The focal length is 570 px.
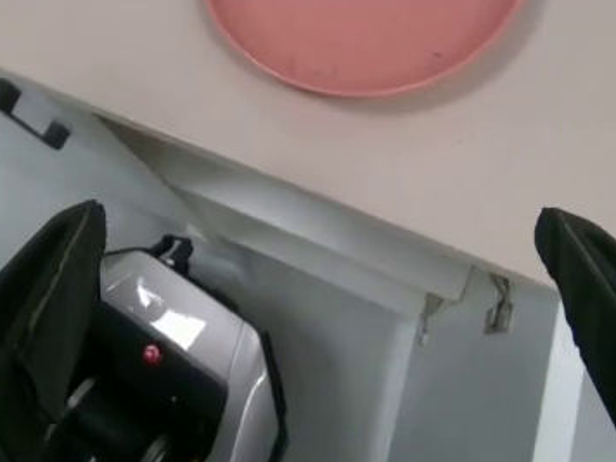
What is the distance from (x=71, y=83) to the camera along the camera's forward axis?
32.0cm

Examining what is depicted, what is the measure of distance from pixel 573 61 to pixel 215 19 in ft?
0.65

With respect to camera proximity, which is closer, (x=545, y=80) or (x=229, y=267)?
(x=545, y=80)

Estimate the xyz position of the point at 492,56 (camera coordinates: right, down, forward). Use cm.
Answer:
(10.1, -9.7, 31.8)

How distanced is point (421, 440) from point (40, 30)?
21.77 inches

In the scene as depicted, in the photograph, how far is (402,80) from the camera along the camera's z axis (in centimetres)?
31.1

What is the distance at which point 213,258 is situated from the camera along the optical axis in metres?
1.08

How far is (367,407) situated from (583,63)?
79.8cm

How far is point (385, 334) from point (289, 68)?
772 mm

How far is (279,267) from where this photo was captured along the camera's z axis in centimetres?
106.5

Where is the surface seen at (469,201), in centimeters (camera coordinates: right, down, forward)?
(8.3, -1.5, 29.7)

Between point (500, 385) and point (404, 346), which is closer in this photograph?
point (500, 385)

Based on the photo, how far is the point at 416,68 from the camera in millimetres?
312

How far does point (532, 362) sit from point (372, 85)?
0.590 feet

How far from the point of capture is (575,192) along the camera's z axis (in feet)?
0.98

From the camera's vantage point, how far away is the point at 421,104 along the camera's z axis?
1.021ft

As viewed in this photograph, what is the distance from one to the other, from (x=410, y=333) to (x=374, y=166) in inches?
30.09

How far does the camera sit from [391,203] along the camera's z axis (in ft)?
0.97

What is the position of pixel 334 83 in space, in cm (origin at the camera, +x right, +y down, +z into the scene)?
(1.4, -8.1, 31.4)

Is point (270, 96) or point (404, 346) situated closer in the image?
point (270, 96)

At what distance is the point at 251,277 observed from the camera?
3.506ft
